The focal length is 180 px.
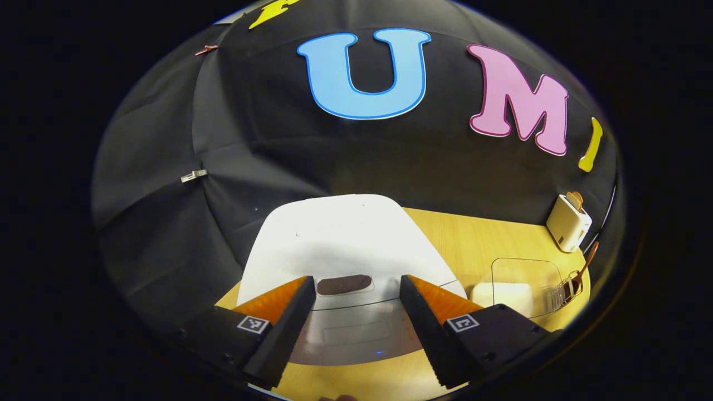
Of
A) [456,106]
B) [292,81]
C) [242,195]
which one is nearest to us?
[456,106]

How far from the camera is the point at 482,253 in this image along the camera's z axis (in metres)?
0.411

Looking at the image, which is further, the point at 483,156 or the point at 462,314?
the point at 483,156

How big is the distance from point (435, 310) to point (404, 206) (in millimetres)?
537

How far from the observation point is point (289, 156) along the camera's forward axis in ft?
1.879

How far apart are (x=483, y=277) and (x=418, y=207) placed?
34.3 centimetres

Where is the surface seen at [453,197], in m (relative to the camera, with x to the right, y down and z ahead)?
(0.315, -0.028, 0.516)

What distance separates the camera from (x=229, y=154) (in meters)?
0.543

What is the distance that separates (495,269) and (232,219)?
970mm

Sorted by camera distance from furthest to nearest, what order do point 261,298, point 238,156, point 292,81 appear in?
point 238,156 > point 292,81 > point 261,298

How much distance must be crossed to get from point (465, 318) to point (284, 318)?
4.07 inches

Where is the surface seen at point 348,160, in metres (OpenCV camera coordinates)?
(-0.021, -0.154, 0.528)

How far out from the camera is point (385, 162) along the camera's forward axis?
49.7 cm

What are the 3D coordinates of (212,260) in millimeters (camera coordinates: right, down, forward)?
(-597, 261, 531)

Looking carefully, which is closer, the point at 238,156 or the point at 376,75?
the point at 376,75

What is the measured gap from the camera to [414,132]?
404 mm

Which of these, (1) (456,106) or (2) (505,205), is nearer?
(1) (456,106)

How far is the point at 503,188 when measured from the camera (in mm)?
415

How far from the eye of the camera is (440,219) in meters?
0.569

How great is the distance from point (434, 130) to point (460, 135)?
0.072 m

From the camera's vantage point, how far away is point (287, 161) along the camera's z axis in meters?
0.592

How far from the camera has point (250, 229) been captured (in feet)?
2.293

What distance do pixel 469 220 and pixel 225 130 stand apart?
99.1 cm
